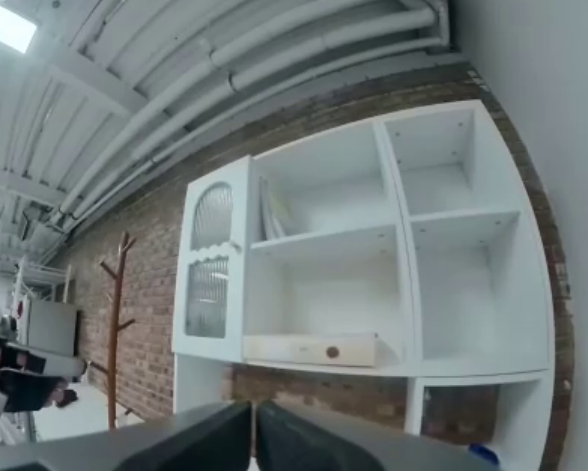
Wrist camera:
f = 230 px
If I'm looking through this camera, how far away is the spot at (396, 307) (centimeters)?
About 65.1 cm
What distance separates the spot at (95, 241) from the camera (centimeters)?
About 193.6 cm
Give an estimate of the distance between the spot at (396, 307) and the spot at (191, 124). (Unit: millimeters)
About 1527 mm
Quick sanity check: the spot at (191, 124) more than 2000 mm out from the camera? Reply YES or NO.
NO
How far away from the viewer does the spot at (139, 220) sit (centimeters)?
About 159.3 cm
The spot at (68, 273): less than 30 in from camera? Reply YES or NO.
NO
